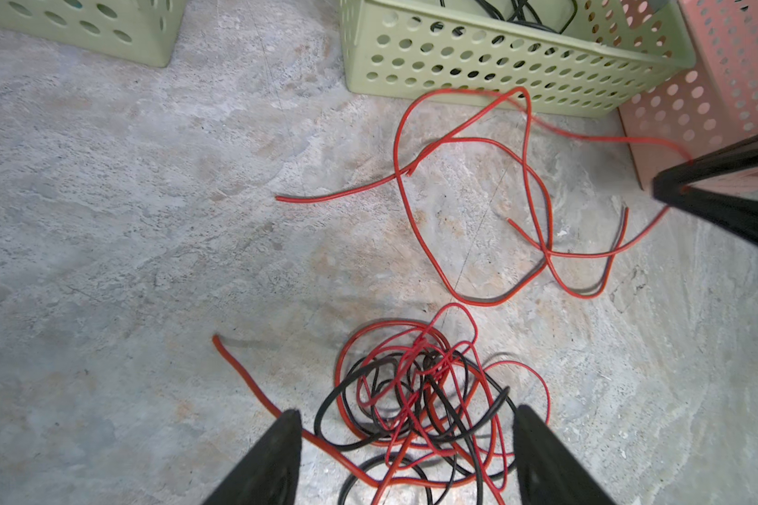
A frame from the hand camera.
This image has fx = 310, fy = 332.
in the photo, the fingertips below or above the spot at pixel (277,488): Above.
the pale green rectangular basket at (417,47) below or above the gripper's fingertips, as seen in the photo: Above.
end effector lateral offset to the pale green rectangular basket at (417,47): Right by 7 millimeters.
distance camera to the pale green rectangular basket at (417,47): 199 millimeters.
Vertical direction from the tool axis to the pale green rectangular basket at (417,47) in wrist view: Up.
